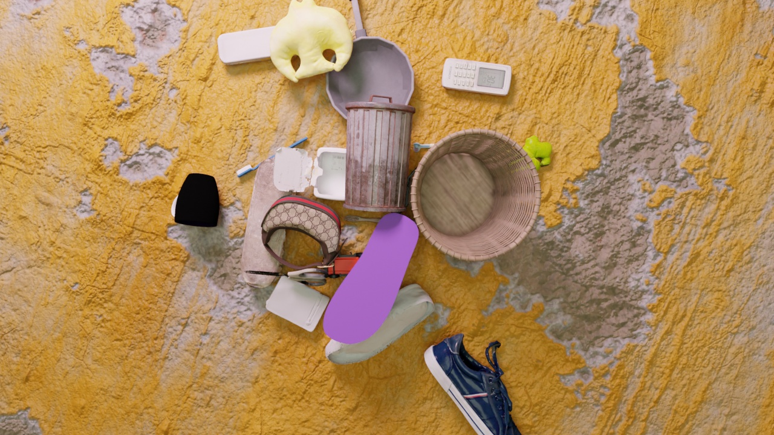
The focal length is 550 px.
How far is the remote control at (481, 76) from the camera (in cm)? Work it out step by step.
Opposite edges: (442, 72), (510, 81)
True size across the line of sight ~ 13.9 cm
Size in pixels = sqrt((510 - 442)**2 + (81 - 72)**2) = 69 px
Depth = focal length * true size / size in pixels = 550 * 13.9 / 69 = 110.8 cm
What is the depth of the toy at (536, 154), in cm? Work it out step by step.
Opposite edges: (530, 136), (548, 164)
True size across the line of sight ~ 6.8 cm
Size in pixels = sqrt((548 - 530)**2 + (164 - 136)**2) = 33 px
Depth = focal length * true size / size in pixels = 550 * 6.8 / 33 = 113.3 cm
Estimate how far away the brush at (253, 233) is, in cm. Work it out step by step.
Opposite edges: (273, 158), (254, 286)
True size across the line of sight ~ 26.6 cm
Size in pixels = sqrt((273 - 254)**2 + (286 - 158)**2) = 129 px
Depth = focal length * true size / size in pixels = 550 * 26.6 / 129 = 113.4 cm
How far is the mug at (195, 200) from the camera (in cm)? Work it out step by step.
Opposite edges: (195, 173), (195, 226)
True size across the line of sight ~ 10.9 cm
Size in pixels = 226 - 173 = 53 px
Depth = focal length * true size / size in pixels = 550 * 10.9 / 53 = 113.1 cm
